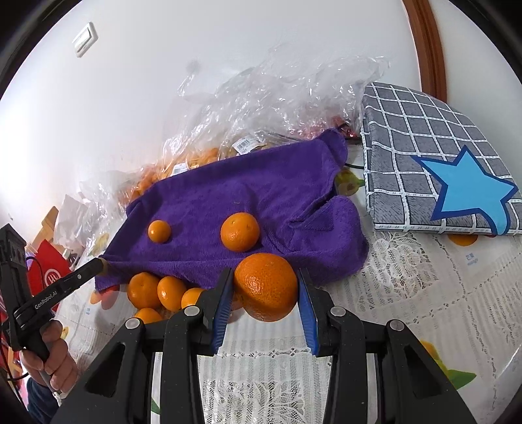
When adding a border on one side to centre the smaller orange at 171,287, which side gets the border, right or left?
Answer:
left
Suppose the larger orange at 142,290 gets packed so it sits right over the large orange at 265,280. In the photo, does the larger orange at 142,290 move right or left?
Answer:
right
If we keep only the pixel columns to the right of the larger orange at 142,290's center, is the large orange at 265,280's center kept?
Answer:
yes
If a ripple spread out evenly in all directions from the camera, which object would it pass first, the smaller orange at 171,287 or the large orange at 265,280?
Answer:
the large orange
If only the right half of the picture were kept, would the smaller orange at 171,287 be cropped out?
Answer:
yes
